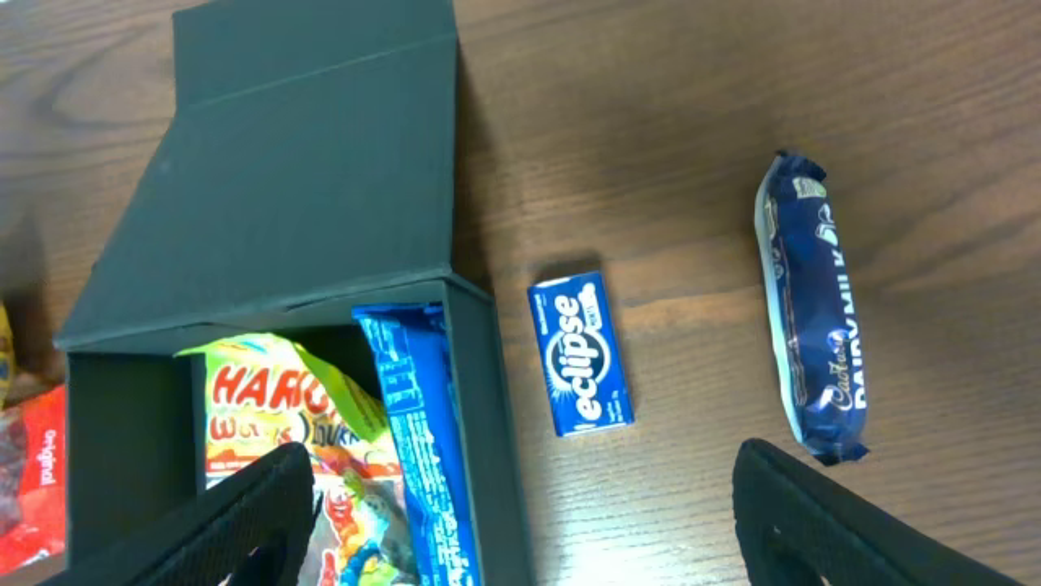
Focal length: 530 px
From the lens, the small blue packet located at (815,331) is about nine inches away.
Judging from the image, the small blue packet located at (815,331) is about six inches long.
